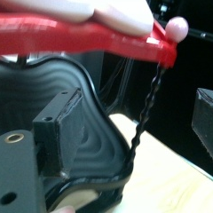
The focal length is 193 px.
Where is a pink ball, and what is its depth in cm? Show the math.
Position in the image: (177, 29)
Endpoints: (166, 24), (186, 34)
Size in the image = sqrt((186 - 166)^2 + (34 - 24)^2) = 22 px
Physical size: about 3.1 cm
Distance = focal length * physical size / size in the image = 193 * 3.1 / 22 = 27.2 cm
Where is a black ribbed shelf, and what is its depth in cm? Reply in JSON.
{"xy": [28, 101], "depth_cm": 32.6}
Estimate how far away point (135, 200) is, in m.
0.413
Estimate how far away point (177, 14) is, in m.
1.286
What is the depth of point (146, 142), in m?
0.645
